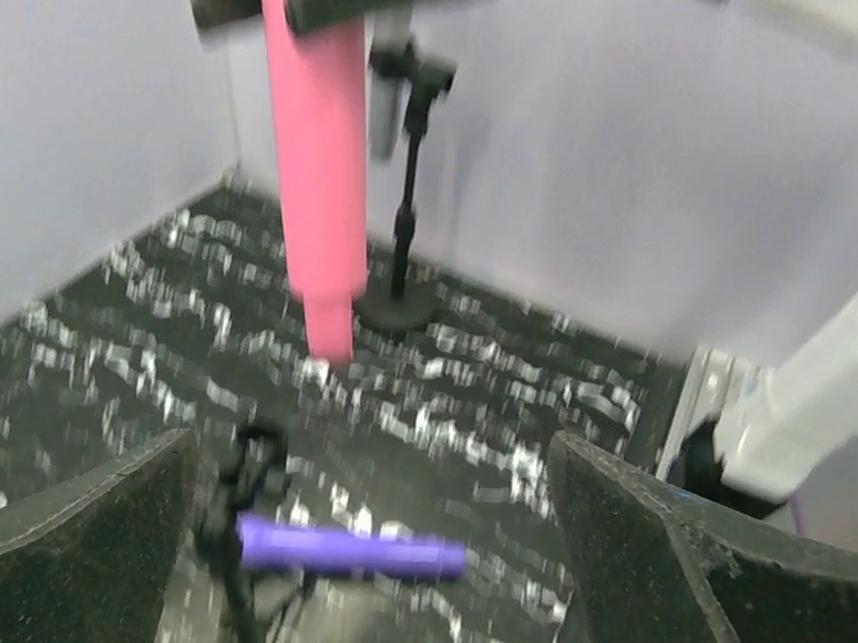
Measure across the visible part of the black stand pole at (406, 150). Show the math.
Actual span: about 31.4 cm
Edge pixels: (396, 333), (413, 50)
Apparent span = sqrt((413 - 396)^2 + (333 - 50)^2) = 284 px
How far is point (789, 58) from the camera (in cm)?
53.2
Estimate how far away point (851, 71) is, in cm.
51.8
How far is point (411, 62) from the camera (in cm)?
55.3
